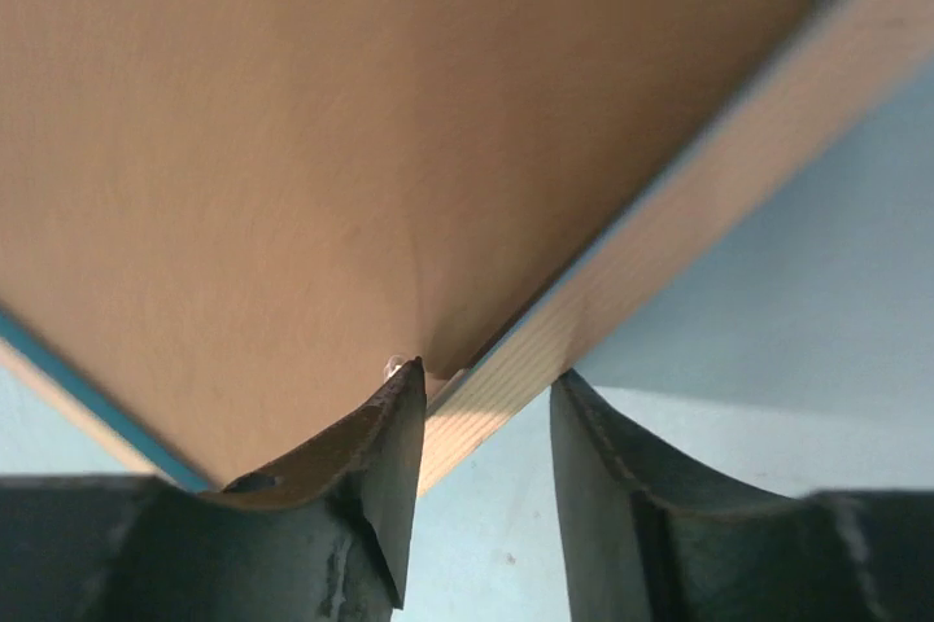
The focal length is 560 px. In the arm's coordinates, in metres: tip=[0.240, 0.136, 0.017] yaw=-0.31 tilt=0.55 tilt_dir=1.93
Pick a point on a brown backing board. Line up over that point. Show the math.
Brown backing board: pixel (271, 188)
Where the gripper would land: (486, 374)
Error right in the image ≈ -0.062 m
Error up in the image ≈ 0.044 m
Image right, in the arm's axes = (cos(yaw), sin(yaw)) = (cos(-0.31), sin(-0.31)) = (0.952, -0.305)
Image up, in the arm's axes = (-sin(yaw), cos(yaw)) = (0.305, 0.952)
Move = error right * image right + error up * image up = -0.062 * (0.952, -0.305) + 0.044 * (0.305, 0.952) = (-0.046, 0.061) m
Goal = tip + move = (0.240, 0.136) + (-0.046, 0.061) = (0.194, 0.197) m
Length of the move = sqrt((-0.046)^2 + 0.061^2) = 0.076 m
Lined up before moving (within 0.02 m)? 0.076 >= 0.02, so no
